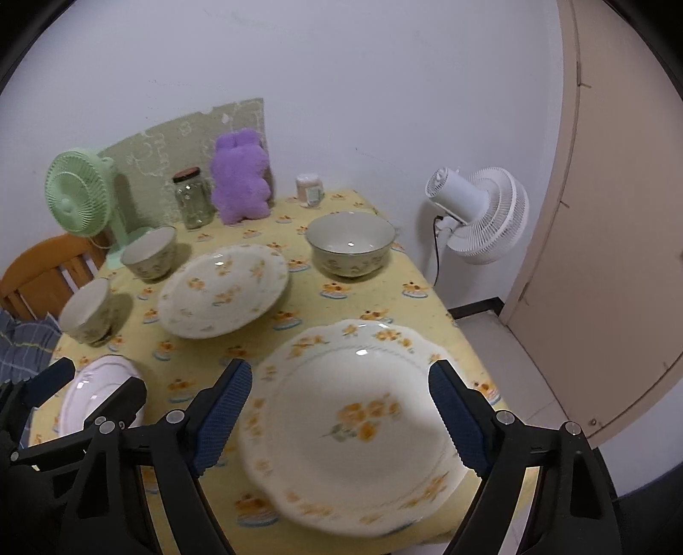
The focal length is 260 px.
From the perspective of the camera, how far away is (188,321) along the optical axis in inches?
12.47

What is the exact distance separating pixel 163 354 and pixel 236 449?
18.0 cm

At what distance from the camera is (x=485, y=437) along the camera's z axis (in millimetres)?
62

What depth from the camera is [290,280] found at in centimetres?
40.8

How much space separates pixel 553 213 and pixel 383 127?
0.794 meters

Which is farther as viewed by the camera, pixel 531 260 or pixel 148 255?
pixel 531 260

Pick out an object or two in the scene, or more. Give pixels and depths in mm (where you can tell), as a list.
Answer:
- white fan [478,213]: 600 mm
- door [597,256]

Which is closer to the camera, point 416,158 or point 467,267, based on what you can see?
point 416,158

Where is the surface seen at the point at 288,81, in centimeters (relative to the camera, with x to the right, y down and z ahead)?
(-12.3, -51.1, 47.5)

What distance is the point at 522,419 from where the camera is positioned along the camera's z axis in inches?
33.21

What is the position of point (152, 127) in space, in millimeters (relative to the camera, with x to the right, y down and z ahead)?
(-477, -421, 441)

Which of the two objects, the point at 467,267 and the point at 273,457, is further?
the point at 467,267

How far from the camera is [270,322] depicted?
342 mm

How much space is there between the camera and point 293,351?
10.66 inches

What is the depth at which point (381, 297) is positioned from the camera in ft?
1.219

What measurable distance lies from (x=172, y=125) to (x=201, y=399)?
702mm

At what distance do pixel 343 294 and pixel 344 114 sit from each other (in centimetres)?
49.6

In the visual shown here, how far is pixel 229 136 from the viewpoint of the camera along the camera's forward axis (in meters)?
0.516
